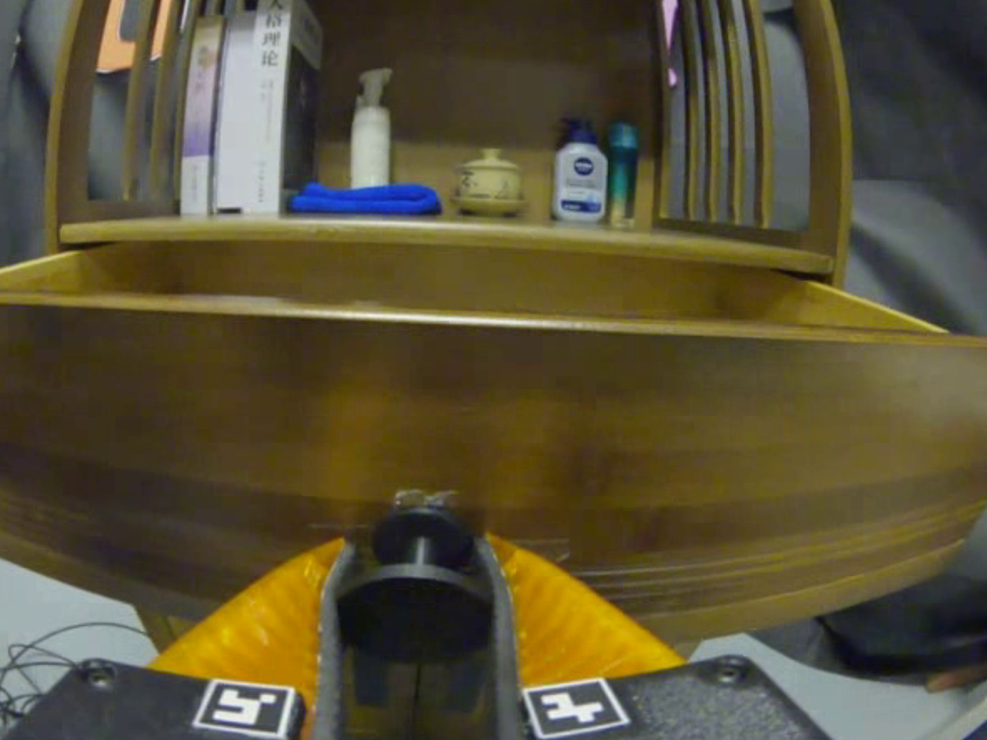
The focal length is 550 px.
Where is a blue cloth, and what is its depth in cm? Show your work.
Pixel: (389, 199)
Opposite edges: (294, 197), (440, 200)
Size in pixels = sqrt((440 - 294)^2 + (200 - 197)^2) = 146 px
Physical size ≈ 14.0 cm
Depth = focal length * physical size / size in pixels = 550 * 14.0 / 146 = 52.7 cm
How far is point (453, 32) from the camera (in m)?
0.586
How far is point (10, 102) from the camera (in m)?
0.882
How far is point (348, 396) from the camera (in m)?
0.150
